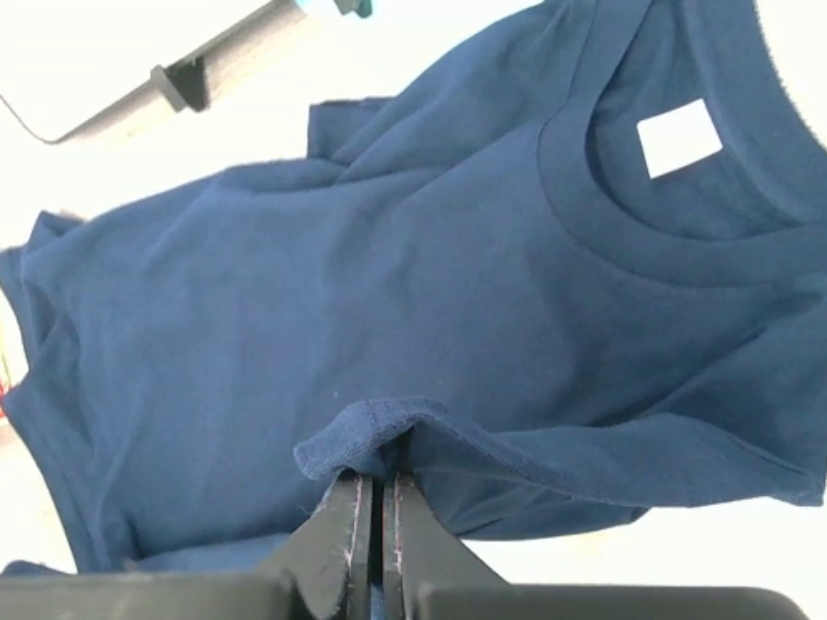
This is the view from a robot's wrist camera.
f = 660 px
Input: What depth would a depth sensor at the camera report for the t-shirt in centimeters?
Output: Roughly 37.8 centimetres
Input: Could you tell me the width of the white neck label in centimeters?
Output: Roughly 3.1 centimetres
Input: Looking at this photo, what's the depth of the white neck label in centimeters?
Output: Roughly 29.2 centimetres
